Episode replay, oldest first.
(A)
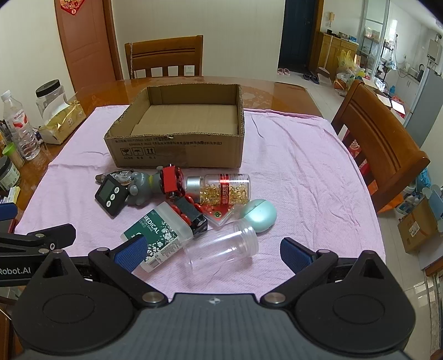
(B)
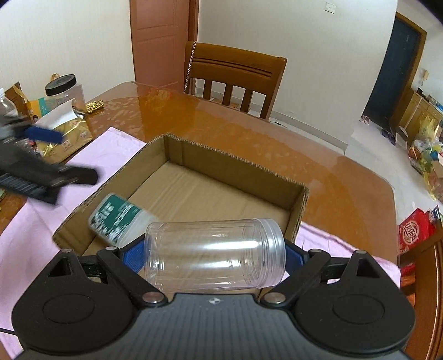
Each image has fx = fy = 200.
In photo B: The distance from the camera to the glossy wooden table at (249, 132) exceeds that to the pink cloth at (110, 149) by 7 cm.
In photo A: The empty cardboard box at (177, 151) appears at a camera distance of 35 cm.
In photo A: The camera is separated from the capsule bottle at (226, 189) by 29 cm.
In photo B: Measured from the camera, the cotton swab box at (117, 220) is 24 cm away.
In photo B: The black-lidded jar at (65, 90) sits 37 cm from the camera.
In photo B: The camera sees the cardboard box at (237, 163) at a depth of 31 cm.
